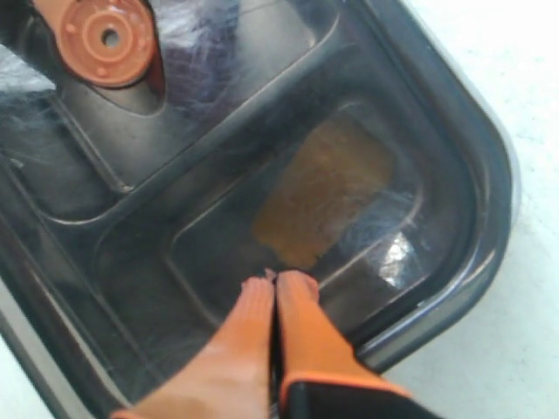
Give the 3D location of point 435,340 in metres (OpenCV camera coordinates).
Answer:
(0.070, 0.066, 0.193)

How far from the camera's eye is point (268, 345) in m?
0.084

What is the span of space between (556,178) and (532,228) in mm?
24

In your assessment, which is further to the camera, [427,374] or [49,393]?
[427,374]

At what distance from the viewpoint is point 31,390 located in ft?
0.711

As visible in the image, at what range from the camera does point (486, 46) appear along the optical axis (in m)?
0.189

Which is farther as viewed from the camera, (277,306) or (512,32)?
(512,32)

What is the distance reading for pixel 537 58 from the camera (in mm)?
187

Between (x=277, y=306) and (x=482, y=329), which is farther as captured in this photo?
(x=482, y=329)

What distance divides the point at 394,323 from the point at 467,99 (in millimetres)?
69

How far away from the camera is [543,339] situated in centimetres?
18.8

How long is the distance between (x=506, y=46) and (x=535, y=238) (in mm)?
84

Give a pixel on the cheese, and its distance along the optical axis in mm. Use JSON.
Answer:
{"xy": [327, 191], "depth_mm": 192}

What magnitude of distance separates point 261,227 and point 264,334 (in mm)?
113

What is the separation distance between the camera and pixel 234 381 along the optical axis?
6.8 centimetres

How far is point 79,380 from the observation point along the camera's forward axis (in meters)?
0.130

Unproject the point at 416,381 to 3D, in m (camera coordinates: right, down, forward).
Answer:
(0.062, 0.085, 0.195)

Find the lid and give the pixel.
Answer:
[218,200]

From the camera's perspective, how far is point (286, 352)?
80 mm
